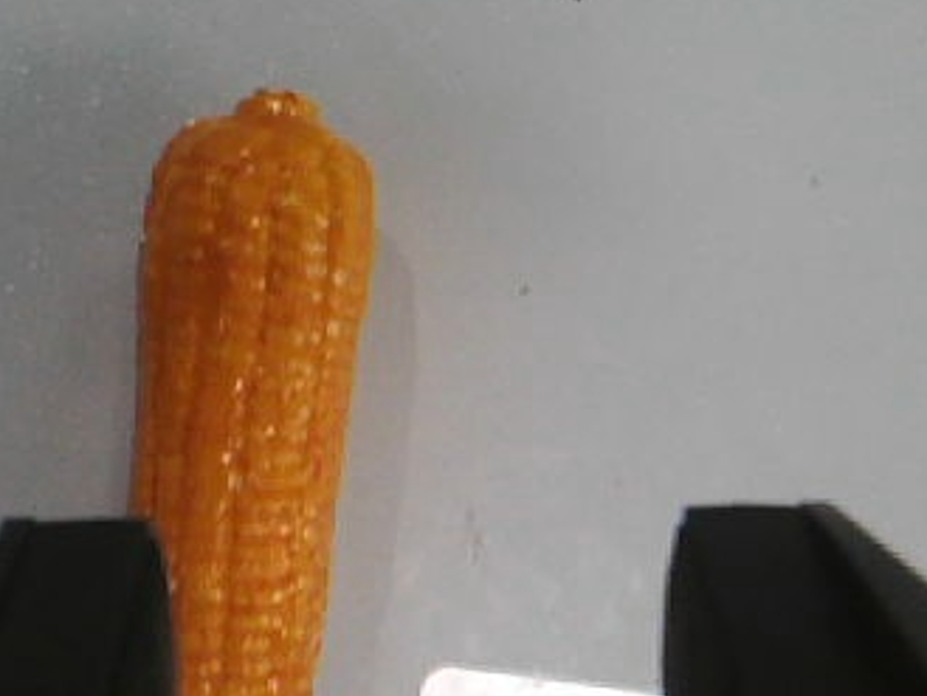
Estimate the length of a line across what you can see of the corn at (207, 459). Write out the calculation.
Physical size ≈ 3.8 cm
Opposite edges: (135, 453), (340, 472)
Apparent size = √((340 − 135)² + (472 − 453)²) = 206 px
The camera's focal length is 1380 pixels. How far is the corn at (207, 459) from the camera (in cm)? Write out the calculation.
Depth = focal length × physical size / apparent size = 1380 × 3.8 / 206 = 25.5 cm
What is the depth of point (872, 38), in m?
0.301
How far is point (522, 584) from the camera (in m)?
0.291
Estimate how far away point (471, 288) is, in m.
0.295
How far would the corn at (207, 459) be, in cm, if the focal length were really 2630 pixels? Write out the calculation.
Depth = focal length × physical size / apparent size = 2630 × 3.8 / 206 = 48.5 cm
